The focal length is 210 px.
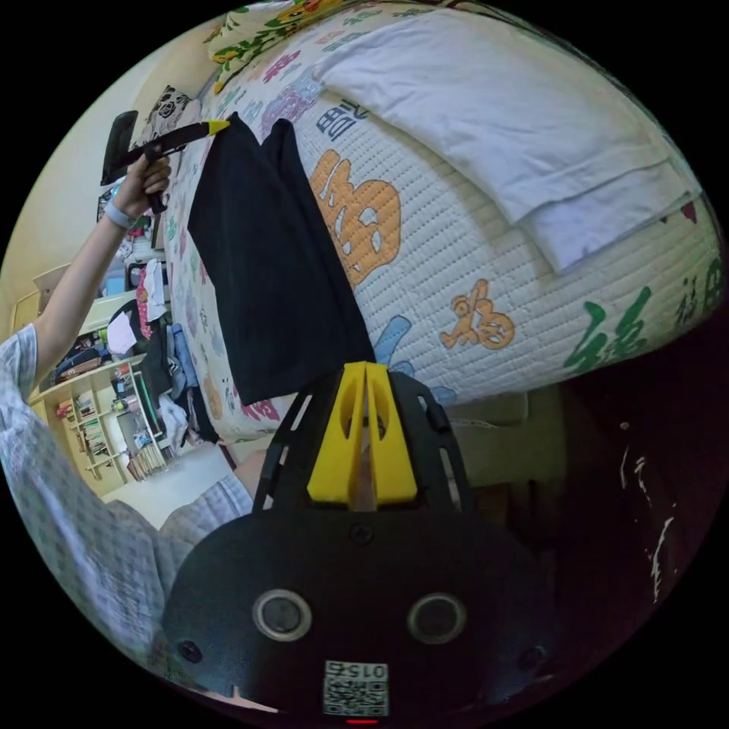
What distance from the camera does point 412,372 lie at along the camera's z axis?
0.17 m

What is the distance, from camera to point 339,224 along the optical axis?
15.7 centimetres

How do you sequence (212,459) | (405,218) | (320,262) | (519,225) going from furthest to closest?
(212,459) → (320,262) → (405,218) → (519,225)

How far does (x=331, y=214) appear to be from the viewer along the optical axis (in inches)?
6.16

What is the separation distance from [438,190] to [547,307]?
105mm

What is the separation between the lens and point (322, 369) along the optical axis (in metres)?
0.20

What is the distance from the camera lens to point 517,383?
0.14 m

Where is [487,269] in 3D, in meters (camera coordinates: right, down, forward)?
(0.076, -0.064, 0.113)

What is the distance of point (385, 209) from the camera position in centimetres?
13.3

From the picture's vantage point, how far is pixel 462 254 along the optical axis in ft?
0.39

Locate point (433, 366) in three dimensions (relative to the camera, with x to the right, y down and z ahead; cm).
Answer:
(5.1, -0.4, 15.9)

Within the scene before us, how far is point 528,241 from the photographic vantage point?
0.09 metres

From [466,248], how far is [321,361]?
5.97 inches

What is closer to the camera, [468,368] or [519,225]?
[519,225]

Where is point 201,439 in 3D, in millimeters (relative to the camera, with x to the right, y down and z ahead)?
(-596, 244, 613)

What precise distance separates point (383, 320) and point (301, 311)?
0.08 metres

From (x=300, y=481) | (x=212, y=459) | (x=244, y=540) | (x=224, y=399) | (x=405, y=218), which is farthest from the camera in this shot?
(x=212, y=459)

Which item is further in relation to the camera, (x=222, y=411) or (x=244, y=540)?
(x=222, y=411)

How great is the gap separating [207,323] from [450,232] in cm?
49.4

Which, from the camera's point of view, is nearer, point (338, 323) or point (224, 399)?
point (338, 323)

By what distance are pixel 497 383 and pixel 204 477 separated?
2.93 m

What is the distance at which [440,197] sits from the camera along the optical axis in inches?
4.35

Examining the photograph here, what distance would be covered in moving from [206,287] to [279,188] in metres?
0.31
